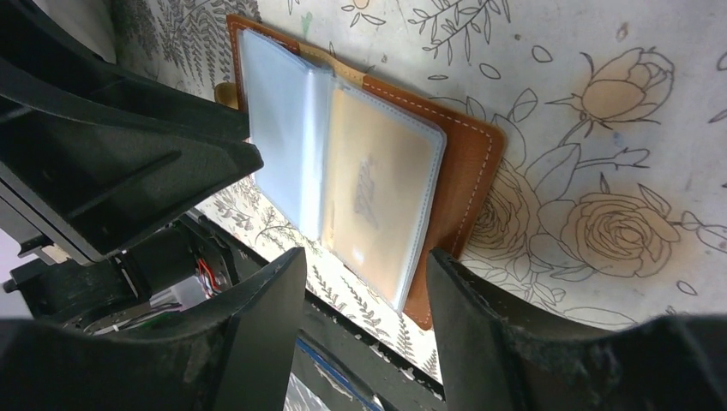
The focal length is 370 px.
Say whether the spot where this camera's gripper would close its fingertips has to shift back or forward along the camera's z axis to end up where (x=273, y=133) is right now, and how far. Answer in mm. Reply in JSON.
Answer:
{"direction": "forward", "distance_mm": 43}

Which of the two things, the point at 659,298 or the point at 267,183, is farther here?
the point at 267,183

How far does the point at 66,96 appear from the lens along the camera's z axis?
0.443 ft

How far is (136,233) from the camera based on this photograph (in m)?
0.162

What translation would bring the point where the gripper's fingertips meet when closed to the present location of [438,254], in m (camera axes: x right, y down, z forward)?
(0.026, -0.002, -0.018)

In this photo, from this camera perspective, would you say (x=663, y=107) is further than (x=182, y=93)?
No

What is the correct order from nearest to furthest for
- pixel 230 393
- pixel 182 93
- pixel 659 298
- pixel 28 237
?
pixel 230 393 < pixel 659 298 < pixel 28 237 < pixel 182 93

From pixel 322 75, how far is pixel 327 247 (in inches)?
3.61

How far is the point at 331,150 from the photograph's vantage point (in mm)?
167

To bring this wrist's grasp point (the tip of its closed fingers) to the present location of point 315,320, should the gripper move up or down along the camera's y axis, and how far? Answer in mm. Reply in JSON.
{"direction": "down", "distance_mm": 64}

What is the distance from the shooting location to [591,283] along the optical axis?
0.371 feet

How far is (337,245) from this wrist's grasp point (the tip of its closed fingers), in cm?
4.7

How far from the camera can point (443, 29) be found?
115 millimetres

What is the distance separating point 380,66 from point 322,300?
0.169m

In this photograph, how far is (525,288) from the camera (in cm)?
13.1

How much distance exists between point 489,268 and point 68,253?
0.554 feet

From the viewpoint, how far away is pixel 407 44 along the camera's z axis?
12.7 centimetres

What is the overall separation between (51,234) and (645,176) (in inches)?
7.91

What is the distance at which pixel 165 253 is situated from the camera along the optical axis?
0.390 m

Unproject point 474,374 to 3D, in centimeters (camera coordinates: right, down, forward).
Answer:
(2.4, 3.6, 8.1)

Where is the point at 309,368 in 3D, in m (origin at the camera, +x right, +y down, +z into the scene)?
(-0.050, 0.136, 0.316)

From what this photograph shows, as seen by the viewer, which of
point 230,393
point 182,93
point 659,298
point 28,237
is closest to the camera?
point 230,393

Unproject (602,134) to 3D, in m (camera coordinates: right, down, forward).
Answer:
(0.061, -0.019, 0.095)

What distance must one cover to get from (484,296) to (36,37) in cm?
21.4

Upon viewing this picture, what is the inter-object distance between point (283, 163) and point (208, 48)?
0.326ft

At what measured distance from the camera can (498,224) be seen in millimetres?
129
